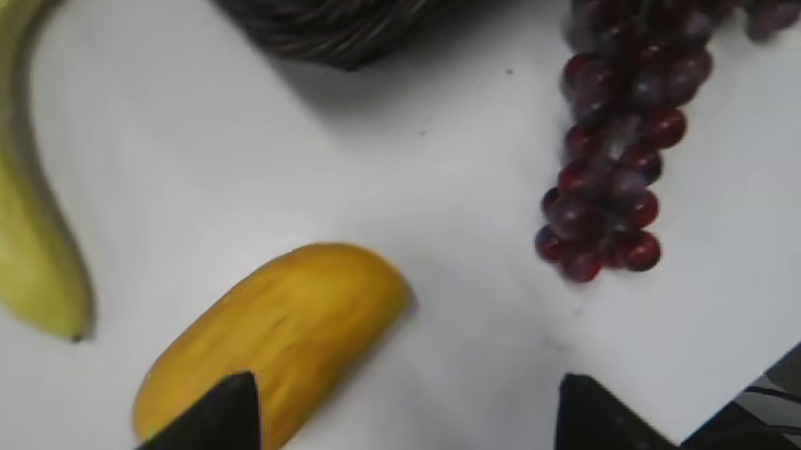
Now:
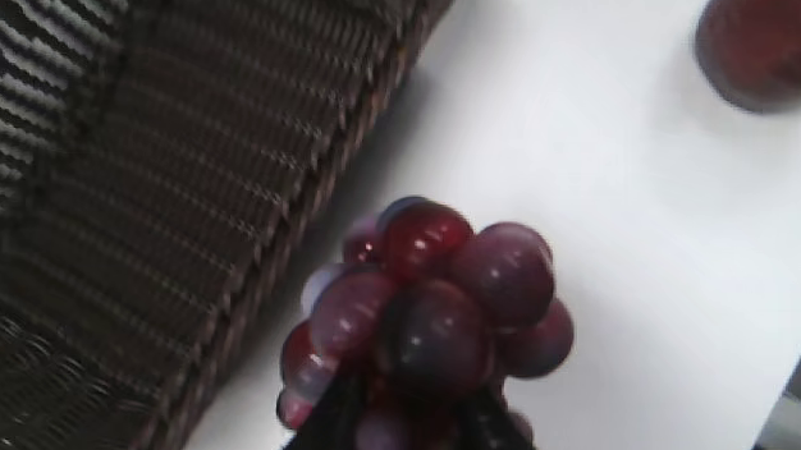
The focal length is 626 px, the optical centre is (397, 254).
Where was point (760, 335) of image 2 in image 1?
out of view
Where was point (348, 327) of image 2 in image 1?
moved
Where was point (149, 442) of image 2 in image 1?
[345, 10]
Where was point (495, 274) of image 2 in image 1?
moved
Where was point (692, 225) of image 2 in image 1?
out of view
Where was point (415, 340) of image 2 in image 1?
moved
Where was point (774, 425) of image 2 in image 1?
out of view
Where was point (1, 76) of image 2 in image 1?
out of view
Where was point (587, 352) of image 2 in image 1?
[733, 149]
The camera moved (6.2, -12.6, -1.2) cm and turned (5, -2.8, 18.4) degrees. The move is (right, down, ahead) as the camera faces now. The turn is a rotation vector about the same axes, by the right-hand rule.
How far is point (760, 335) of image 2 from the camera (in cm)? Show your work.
Match in image 1: out of view, so can't triangulate
Estimated depth ≈ 31.1 cm
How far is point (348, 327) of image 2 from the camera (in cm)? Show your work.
Match in image 1: it moved, so can't triangulate
Estimated depth ≈ 11.4 cm
